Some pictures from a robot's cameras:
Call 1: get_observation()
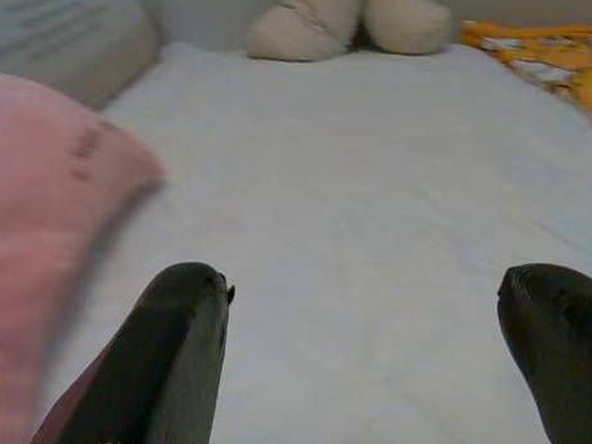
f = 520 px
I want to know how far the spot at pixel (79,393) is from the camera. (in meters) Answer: 0.064 metres.
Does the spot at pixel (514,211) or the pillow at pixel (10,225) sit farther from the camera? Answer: The spot at pixel (514,211).
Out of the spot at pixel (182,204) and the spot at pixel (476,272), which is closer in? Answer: The spot at pixel (476,272).
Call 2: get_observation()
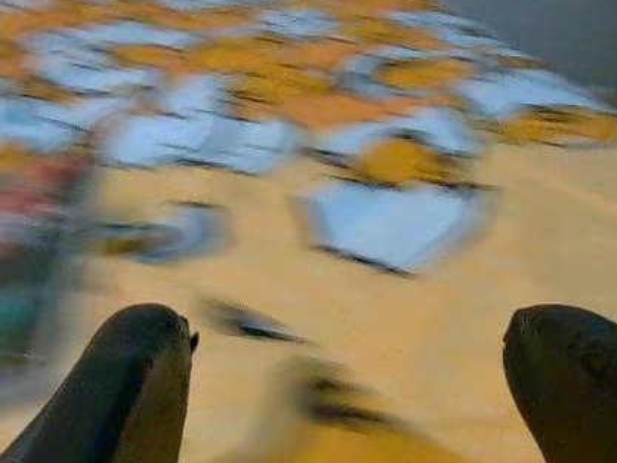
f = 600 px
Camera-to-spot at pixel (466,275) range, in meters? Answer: 0.321 metres.
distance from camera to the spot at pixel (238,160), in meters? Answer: 0.465 metres.
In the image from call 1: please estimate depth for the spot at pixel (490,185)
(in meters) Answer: 0.571 metres.
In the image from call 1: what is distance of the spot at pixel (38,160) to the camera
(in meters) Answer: 0.406 metres.
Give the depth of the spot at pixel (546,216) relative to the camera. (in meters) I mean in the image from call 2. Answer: 0.374 metres.
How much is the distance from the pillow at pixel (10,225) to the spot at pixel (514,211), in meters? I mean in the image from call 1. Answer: 0.443 metres.
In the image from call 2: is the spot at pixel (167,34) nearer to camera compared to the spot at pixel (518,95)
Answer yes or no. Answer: No.
